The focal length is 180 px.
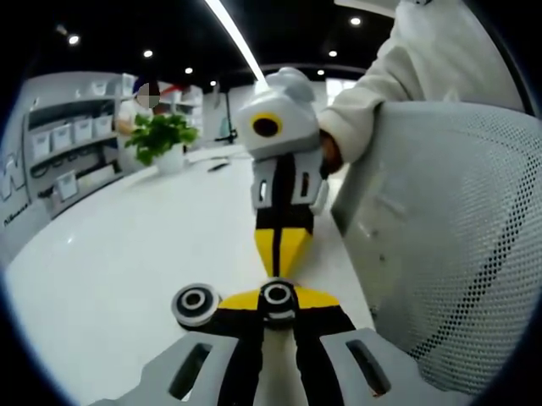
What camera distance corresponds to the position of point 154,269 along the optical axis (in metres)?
0.169

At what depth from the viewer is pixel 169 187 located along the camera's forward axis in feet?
1.628

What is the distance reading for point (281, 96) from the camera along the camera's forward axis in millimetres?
133

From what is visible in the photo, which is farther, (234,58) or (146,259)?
(234,58)

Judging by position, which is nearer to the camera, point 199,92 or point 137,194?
point 137,194

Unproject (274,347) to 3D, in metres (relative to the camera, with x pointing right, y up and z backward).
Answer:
(0.000, -0.096, -0.098)

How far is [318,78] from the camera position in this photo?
4012mm

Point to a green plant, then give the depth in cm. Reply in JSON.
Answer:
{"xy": [160, 134], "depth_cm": 60.0}

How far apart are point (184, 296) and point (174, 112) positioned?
369.0cm

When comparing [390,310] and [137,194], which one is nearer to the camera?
[390,310]

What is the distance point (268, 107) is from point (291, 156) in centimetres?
6.0

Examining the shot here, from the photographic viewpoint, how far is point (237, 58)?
10.097 ft

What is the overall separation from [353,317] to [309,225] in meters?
0.087

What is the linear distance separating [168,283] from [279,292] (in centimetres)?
11.9

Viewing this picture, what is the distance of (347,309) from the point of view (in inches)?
4.71

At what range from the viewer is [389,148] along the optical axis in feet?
0.652

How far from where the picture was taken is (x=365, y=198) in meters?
0.243

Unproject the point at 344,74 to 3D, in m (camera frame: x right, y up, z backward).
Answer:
(1.949, 3.767, -3.740)

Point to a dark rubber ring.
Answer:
(278, 296)
